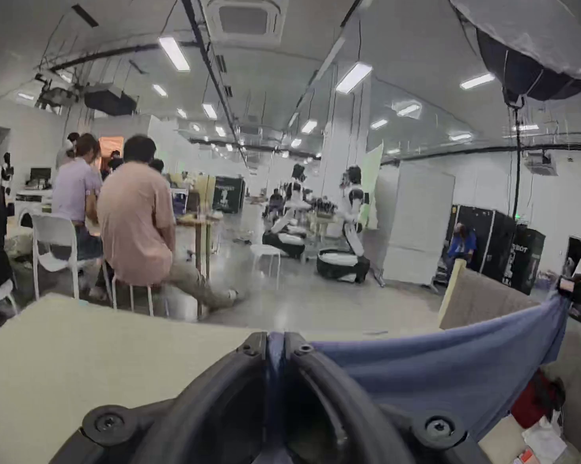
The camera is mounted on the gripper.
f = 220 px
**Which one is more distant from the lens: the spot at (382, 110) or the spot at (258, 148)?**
The spot at (258, 148)

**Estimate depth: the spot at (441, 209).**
2.82 m

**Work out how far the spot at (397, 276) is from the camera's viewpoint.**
3.01 m

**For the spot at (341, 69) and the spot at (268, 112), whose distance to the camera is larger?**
The spot at (268, 112)

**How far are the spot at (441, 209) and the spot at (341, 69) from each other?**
4.54 m

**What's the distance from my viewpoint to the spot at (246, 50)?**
4.56 m

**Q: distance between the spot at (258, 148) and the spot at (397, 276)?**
6.13 m

